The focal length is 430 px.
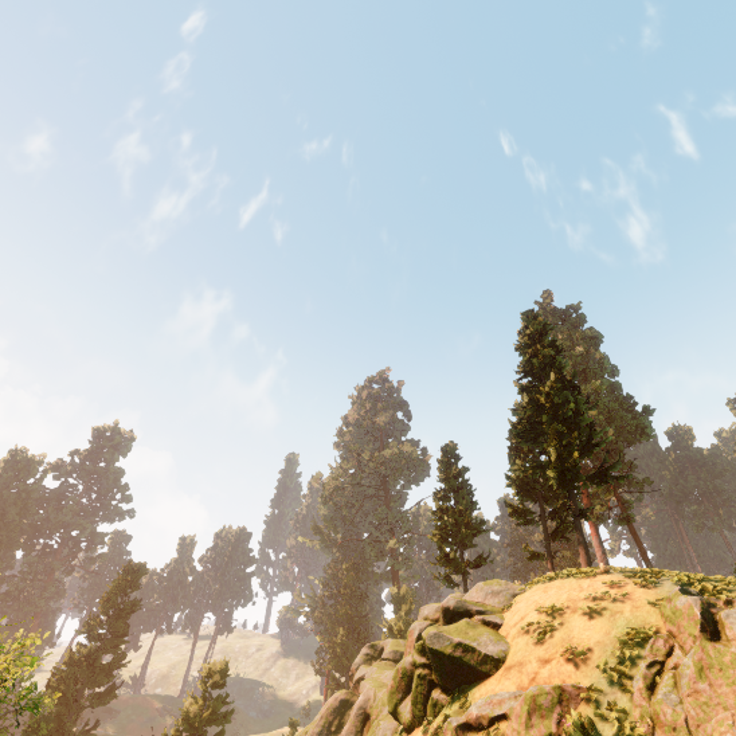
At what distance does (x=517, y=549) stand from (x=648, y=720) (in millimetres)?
66963

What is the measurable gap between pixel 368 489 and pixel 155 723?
55777 millimetres

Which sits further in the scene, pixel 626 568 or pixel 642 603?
pixel 626 568

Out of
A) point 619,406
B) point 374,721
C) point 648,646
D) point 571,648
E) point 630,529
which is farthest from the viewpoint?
point 619,406

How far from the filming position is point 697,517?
68.4 metres

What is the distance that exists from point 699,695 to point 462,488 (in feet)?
92.9

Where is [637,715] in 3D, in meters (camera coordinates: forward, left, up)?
(9.39, -6.24, -8.07)

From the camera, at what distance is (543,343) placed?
25740mm

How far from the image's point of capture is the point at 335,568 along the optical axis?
70033 mm

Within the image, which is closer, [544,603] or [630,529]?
[544,603]

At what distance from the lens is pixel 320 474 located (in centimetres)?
7297

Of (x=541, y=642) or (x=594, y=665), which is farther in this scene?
(x=541, y=642)

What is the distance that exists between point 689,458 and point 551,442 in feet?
238

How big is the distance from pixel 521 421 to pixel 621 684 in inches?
634

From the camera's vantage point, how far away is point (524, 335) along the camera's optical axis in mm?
27615

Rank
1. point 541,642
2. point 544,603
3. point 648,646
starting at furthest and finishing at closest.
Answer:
point 544,603, point 541,642, point 648,646

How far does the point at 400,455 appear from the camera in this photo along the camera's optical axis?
6848 centimetres

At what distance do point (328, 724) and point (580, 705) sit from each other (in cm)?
2407

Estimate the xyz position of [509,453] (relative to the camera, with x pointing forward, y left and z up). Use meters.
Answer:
(34.27, -11.66, -7.16)

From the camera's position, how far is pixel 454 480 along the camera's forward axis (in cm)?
3807

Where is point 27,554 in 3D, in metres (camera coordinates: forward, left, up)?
(75.98, 57.98, -32.35)

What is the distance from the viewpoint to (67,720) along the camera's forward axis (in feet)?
142

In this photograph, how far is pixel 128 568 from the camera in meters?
52.5
